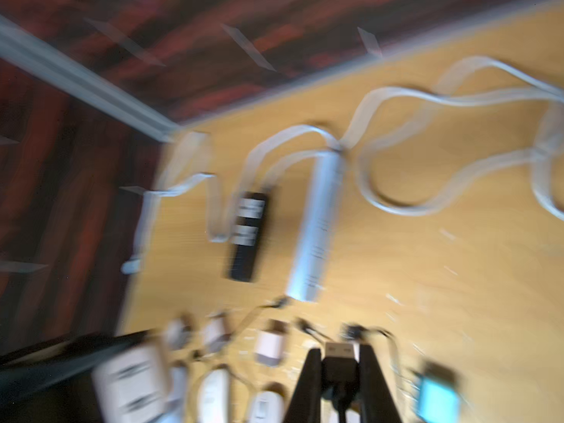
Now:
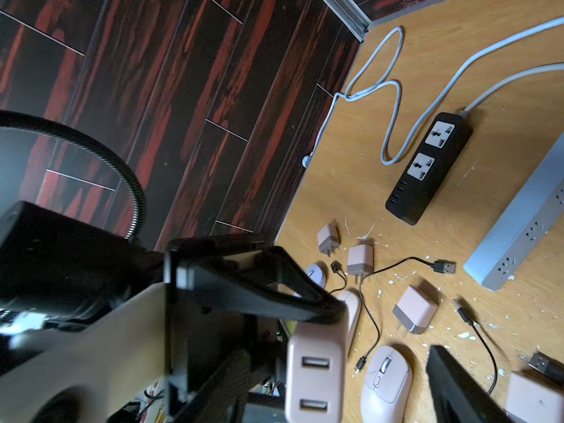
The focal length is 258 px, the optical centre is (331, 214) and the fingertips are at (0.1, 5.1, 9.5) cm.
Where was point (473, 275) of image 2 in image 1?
[297, 298]
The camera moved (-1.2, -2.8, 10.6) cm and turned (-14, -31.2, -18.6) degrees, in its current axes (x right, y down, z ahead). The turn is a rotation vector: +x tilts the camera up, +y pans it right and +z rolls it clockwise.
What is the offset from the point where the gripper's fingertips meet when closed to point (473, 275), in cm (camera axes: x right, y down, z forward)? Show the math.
Same point in image 1: (297, 298)
Lens distortion: small
Corrected for the turn = (297, 298) rotated by (14, 31.2, 18.6) degrees = (424, 243)
Disparity in x = 424 - 473 = -49 px
Pixels from centre = 424 - 331 = 93 px
Depth = (focal length * move right - pixels from centre * move ahead) / disparity = (258 * (-1.2) - 93 * 10.6) / (-49) = (-309.6 - 985.8) / (-49) = -1295.4 / (-49) = 26.4 cm
Right of the camera ~ 14.5 cm
Down from the camera ~ 5.9 cm
Offset = (right, down, depth) - fingertips = (14.5, 5.9, 26.4) - (0.1, 5.1, 9.5) = (14.4, 0.8, 16.9) cm
Between the fingers? no
